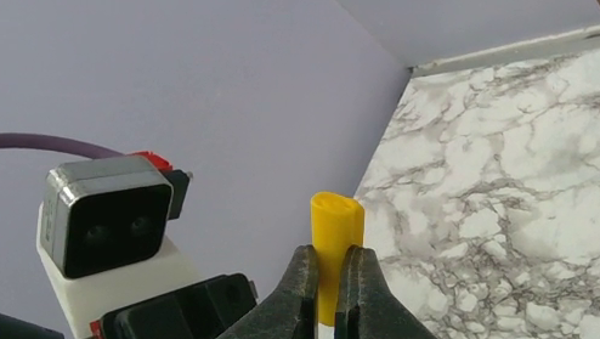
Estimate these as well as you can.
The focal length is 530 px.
Point [343, 17] closer than point [190, 284]? Reply YES or NO.
Answer: NO
Work out how far point [343, 17] is from point [58, 111].
Answer: My estimate is 45.6 cm.
how far between point [439, 323] and point [260, 120]
Answer: I'd say 40.2 cm.
Checking: how far is point [429, 165] from point [174, 232]?
Answer: Roughly 36.5 cm.
